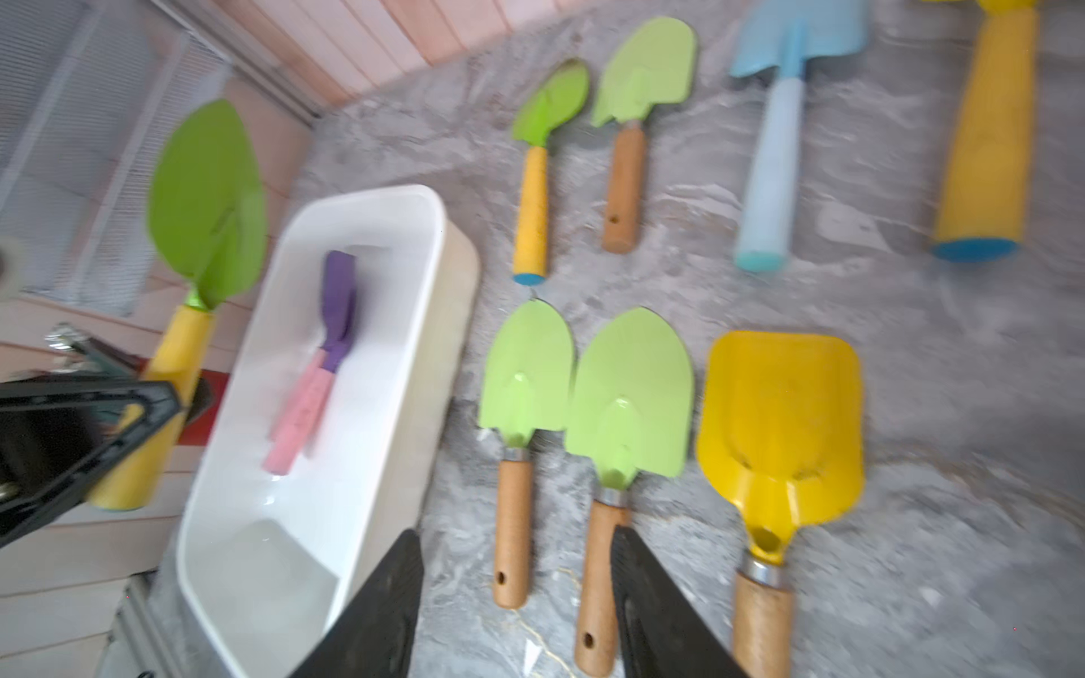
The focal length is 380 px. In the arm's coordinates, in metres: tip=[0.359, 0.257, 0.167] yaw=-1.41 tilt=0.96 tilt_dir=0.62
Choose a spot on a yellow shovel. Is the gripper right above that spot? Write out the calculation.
Yellow shovel: at (781, 420)
Going straight down, the gripper lands at: (668, 517)
Offset right in the picture ≈ 0.063 m
Offset up in the picture ≈ 0.043 m
Picture right, in the arm's axes = (cos(yaw), sin(yaw)) = (cos(-1.41), sin(-1.41)) = (0.160, -0.987)
Picture up, in the arm's axes = (-sin(yaw), cos(yaw)) = (0.987, 0.160)
Move = offset right * picture right + offset up * picture up = 0.063 * (0.160, -0.987) + 0.043 * (0.987, 0.160) = (0.053, -0.055) m
New position = tip + move = (0.359, 0.257) + (0.053, -0.055) = (0.412, 0.202) m
Distance to move = sqrt(0.053^2 + (-0.055)^2) = 0.076 m
Lined up (within 0.02 m)? 0.076 >= 0.02, so no
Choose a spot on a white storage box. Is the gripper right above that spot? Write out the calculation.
White storage box: at (284, 542)
Going straight down, the gripper lands at: (668, 517)
Offset right in the picture ≈ -0.366 m
Offset up in the picture ≈ -0.034 m
Picture right, in the arm's axes = (cos(yaw), sin(yaw)) = (cos(-1.41), sin(-1.41)) = (0.160, -0.987)
Picture up, in the arm's axes = (-sin(yaw), cos(yaw)) = (0.987, 0.160)
Move = offset right * picture right + offset up * picture up = -0.366 * (0.160, -0.987) + (-0.034) * (0.987, 0.160) = (-0.092, 0.356) m
New position = tip + move = (0.359, 0.257) + (-0.092, 0.356) = (0.267, 0.613) m
Distance to move = sqrt((-0.092)^2 + 0.356^2) = 0.368 m
Lined up (within 0.02 m)? 0.368 >= 0.02, so no
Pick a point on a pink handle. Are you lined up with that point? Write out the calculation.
Pink handle: at (299, 427)
Going straight down, the gripper lands at: (668, 517)
Offset right in the picture ≈ -0.331 m
Offset up in the picture ≈ 0.066 m
Picture right, in the arm's axes = (cos(yaw), sin(yaw)) = (cos(-1.41), sin(-1.41)) = (0.160, -0.987)
Picture up, in the arm's axes = (-sin(yaw), cos(yaw)) = (0.987, 0.160)
Move = offset right * picture right + offset up * picture up = -0.331 * (0.160, -0.987) + 0.066 * (0.987, 0.160) = (0.012, 0.337) m
New position = tip + move = (0.359, 0.257) + (0.012, 0.337) = (0.371, 0.594) m
Distance to move = sqrt(0.012^2 + 0.337^2) = 0.337 m
Lined up (within 0.02 m)? 0.337 >= 0.02, so no
